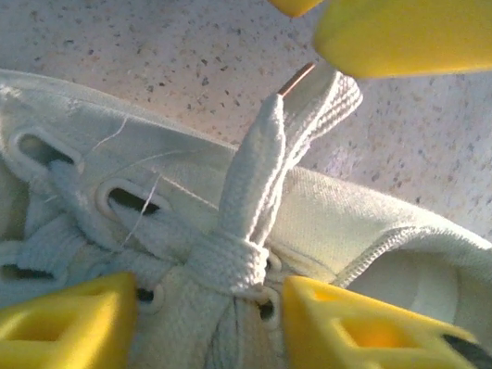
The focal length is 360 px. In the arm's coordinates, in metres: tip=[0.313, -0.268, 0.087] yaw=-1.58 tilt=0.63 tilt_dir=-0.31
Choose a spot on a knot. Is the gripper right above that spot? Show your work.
Knot: at (227, 264)
Where the gripper would land: (208, 295)
Error right in the picture ≈ 0.001 m
Error up in the picture ≈ 0.010 m
Picture right, in the arm's axes = (cos(yaw), sin(yaw)) = (cos(-1.58), sin(-1.58)) = (-0.009, -1.000)
Picture up, in the arm's axes = (-sin(yaw), cos(yaw)) = (1.000, -0.009)
Move = error right · picture right + error up · picture up = 0.001 · (-0.009, -1.000) + 0.010 · (1.000, -0.009) = (0.010, -0.001) m
New position = tip + move = (0.313, -0.268) + (0.010, -0.001) = (0.323, -0.269) m
Distance to move = √(0.010² + (-0.001)²) = 0.010 m
Lined up (within 0.02 m)? 0.010 < 0.02, so yes
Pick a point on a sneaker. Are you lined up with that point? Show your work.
Sneaker: at (48, 185)
Where the gripper would land: (208, 295)
Error right in the picture ≈ -0.044 m
Error up in the picture ≈ 0.029 m
Picture right, in the arm's axes = (cos(yaw), sin(yaw)) = (cos(-1.58), sin(-1.58)) = (-0.009, -1.000)
Picture up, in the arm's axes = (-sin(yaw), cos(yaw)) = (1.000, -0.009)
Move = error right · picture right + error up · picture up = -0.044 · (-0.009, -1.000) + 0.029 · (1.000, -0.009) = (0.029, 0.044) m
New position = tip + move = (0.313, -0.268) + (0.029, 0.044) = (0.342, -0.224) m
Distance to move = √(0.029² + 0.044²) = 0.053 m
Lined up (within 0.02 m)? 0.053 ≥ 0.02, so no
